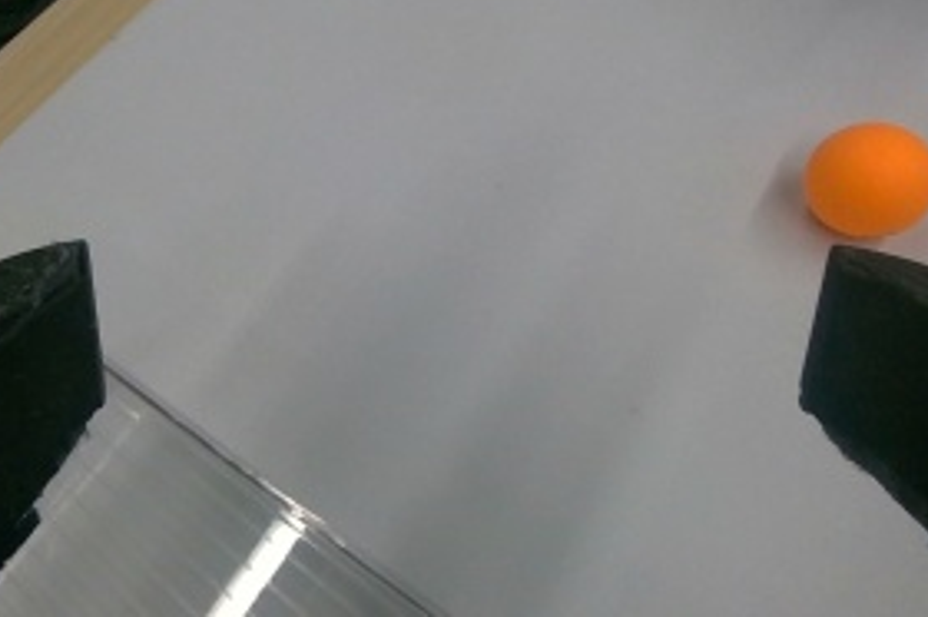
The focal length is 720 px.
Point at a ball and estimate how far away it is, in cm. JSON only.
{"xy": [870, 177], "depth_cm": 24.0}
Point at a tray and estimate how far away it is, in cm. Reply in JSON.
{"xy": [180, 519], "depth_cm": 25.4}
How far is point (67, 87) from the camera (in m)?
0.395
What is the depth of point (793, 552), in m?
0.218
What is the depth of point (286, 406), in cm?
27.3
